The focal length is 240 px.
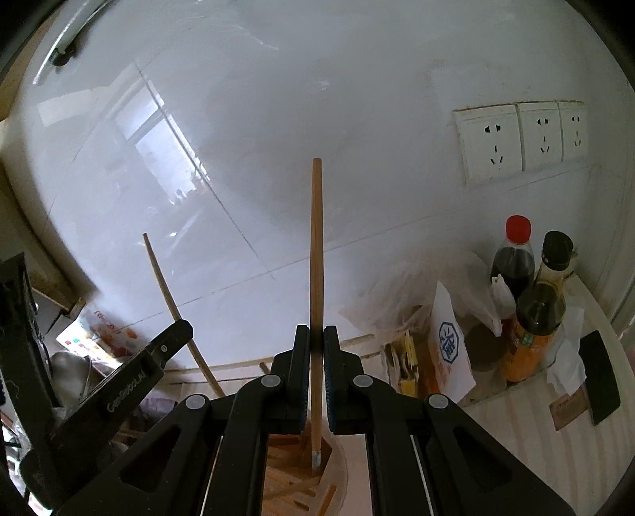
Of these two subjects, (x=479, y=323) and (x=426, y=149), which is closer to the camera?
(x=426, y=149)

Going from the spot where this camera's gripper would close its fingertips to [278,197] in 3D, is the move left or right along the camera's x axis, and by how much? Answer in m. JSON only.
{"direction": "left", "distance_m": 0.039}

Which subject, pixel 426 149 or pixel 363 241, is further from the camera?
pixel 363 241

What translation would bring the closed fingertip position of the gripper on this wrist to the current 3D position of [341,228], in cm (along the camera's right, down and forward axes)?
(2.7, -8.3, 13.5)

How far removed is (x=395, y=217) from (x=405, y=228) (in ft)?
0.06

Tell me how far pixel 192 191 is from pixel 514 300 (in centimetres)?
35.9

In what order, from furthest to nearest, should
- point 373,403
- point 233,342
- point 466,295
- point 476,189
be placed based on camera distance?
1. point 233,342
2. point 466,295
3. point 476,189
4. point 373,403

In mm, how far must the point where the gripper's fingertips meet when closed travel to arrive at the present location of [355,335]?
282

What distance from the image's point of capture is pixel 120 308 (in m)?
0.37

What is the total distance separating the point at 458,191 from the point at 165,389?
0.80 metres

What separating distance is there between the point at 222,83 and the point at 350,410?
0.829ft

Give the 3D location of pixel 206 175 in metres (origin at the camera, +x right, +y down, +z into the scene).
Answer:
(-0.112, -0.099, 0.222)

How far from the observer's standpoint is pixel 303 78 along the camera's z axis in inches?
6.45

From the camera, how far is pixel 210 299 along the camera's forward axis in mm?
344

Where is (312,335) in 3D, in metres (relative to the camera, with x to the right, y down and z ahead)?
(-0.001, 0.033, 0.122)

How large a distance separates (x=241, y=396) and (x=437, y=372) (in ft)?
0.79

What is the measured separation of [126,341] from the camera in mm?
462

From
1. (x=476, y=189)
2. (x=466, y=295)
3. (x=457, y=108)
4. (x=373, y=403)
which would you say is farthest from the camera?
(x=466, y=295)

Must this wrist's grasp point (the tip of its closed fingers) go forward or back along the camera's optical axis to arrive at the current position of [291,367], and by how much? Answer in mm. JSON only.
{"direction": "back", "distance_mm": 40}

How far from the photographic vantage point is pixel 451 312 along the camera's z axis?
0.21 metres

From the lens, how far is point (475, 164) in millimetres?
204

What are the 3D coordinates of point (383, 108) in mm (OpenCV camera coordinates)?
(61, -146, 181)

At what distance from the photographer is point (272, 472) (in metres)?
0.15

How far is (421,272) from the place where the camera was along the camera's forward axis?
28.2cm

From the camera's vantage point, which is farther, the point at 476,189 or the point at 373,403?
the point at 476,189

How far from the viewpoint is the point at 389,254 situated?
286 millimetres

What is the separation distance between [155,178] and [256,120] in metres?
0.13
